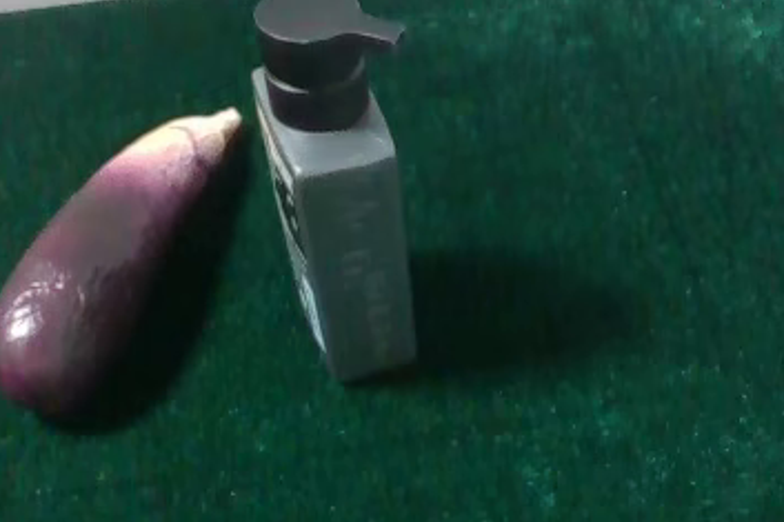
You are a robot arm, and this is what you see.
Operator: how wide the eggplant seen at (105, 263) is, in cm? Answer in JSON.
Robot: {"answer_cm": 4.4}
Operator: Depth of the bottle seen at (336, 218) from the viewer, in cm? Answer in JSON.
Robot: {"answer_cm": 43.0}
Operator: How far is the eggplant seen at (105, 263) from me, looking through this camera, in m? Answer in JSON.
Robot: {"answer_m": 0.481}
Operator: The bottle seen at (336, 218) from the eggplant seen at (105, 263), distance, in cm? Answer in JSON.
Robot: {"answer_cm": 10.2}
